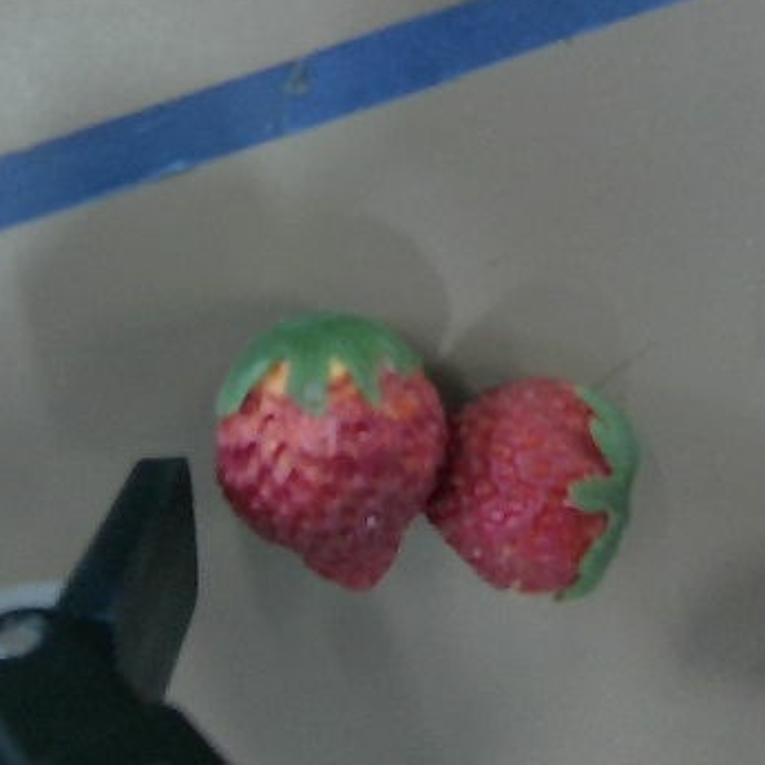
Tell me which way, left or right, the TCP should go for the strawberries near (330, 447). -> left
